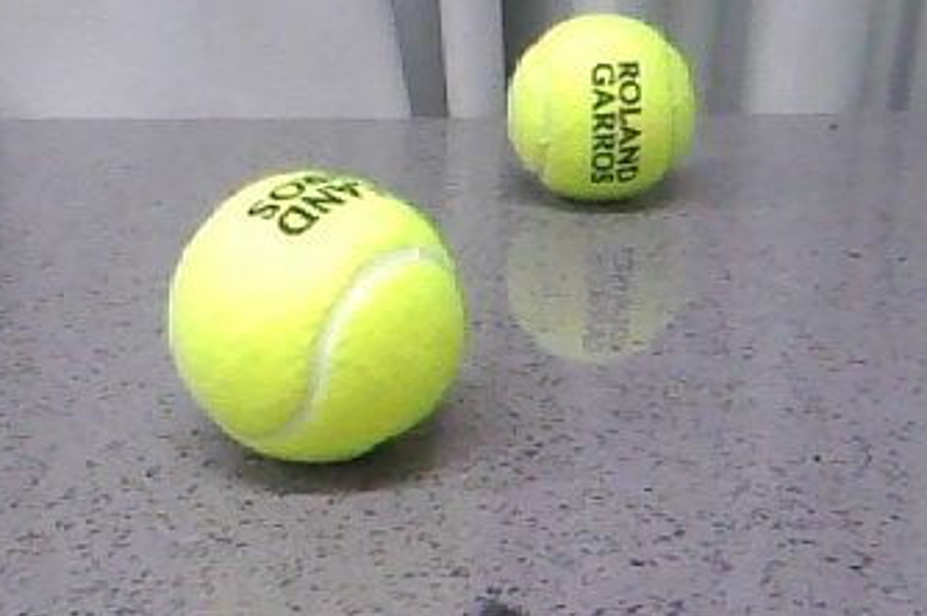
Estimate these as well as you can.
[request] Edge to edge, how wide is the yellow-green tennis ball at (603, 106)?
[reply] ~2.7 inches
